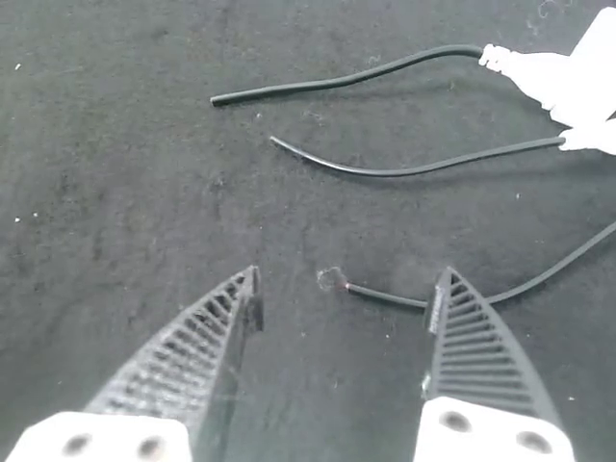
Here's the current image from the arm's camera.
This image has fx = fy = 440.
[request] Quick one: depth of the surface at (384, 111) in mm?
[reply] Estimated at 209 millimeters.
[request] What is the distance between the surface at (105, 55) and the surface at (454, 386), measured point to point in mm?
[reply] They're about 230 millimeters apart.
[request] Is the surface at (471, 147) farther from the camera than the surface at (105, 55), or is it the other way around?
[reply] The surface at (105, 55), by depth.
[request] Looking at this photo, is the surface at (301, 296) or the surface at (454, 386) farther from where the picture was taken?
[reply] The surface at (301, 296) is farther.
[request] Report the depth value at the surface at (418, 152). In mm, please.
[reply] It's 200 millimeters away.
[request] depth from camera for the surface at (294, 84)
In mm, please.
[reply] About 216 millimeters.
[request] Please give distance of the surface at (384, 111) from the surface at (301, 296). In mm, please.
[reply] They're about 97 millimeters apart.
